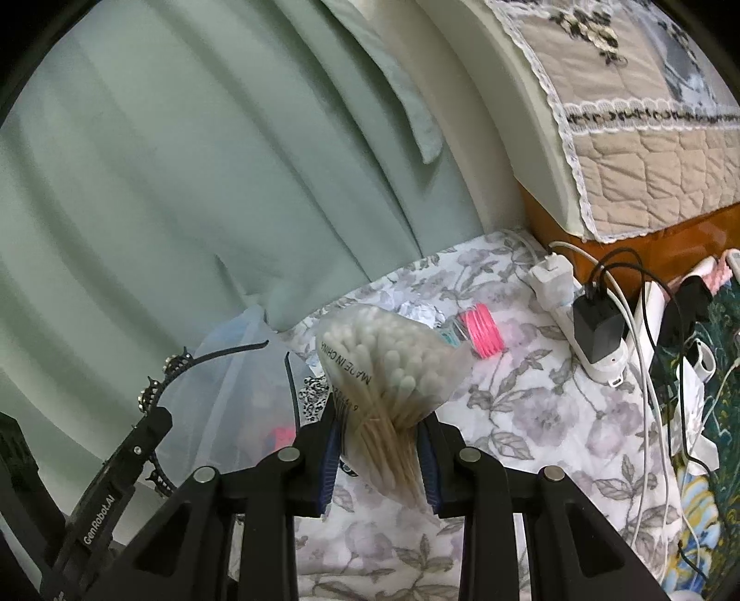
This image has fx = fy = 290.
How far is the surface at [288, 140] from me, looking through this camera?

33.5 centimeters

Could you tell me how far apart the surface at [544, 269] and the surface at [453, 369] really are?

24.6 centimeters

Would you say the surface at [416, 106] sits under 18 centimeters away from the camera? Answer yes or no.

no

